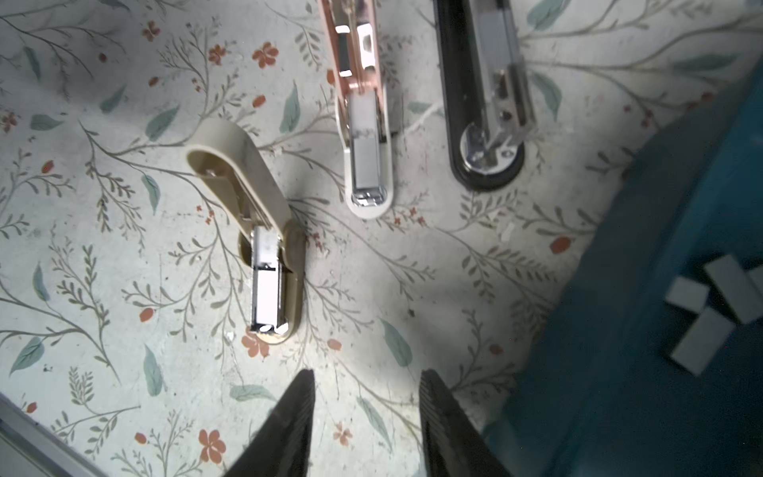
Query: Turned upside down by a half turn, would the image show the beige stapler at x=266, y=255 in its left half?
Result: no
Query: In image pixel coordinates, with x growing rightward, does the long black stapler at x=483, y=103 have a larger x value than the beige stapler at x=266, y=255?
Result: yes
Query: If objects in the photo were listed from top to bottom, which of the pink-and-white stapler at x=364, y=136 or the beige stapler at x=266, y=255 would come later?
Result: the beige stapler
Query: Is the x-value of the long black stapler at x=483, y=103 larger than that of the pink-and-white stapler at x=364, y=136 in the image?
Result: yes
